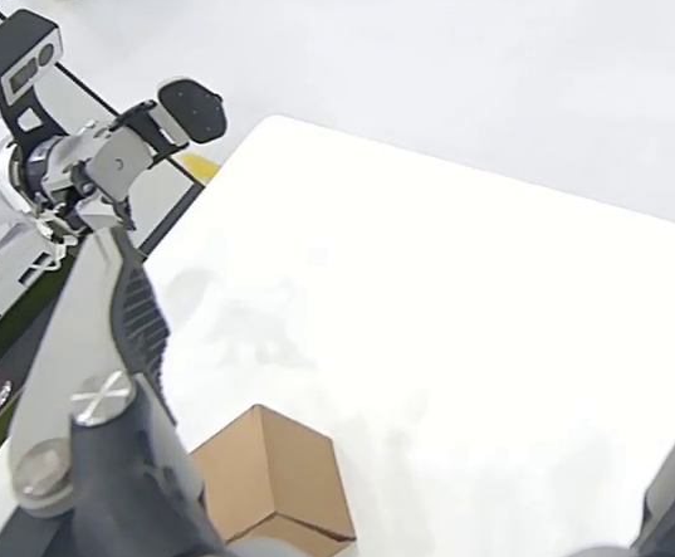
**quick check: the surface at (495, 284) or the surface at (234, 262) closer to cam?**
The surface at (495, 284) is closer to the camera.

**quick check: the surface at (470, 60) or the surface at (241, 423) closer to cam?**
The surface at (241, 423) is closer to the camera.

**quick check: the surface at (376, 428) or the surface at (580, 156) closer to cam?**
The surface at (376, 428) is closer to the camera.

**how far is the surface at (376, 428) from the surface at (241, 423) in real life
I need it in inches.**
About 3.9 inches.

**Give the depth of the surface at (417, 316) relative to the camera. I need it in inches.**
It's roughly 19.9 inches from the lens.

